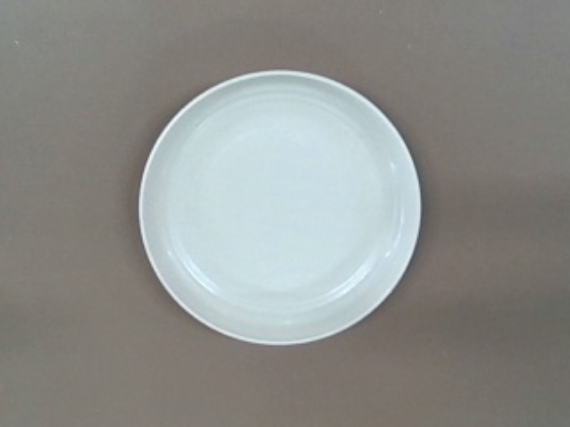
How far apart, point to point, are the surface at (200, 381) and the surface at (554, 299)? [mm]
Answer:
282
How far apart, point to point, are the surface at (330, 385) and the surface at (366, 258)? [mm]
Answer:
110
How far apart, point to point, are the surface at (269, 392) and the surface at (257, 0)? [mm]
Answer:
296
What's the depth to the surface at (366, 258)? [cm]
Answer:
51.0
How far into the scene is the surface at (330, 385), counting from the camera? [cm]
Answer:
54.3
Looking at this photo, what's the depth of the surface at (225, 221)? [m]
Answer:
0.506
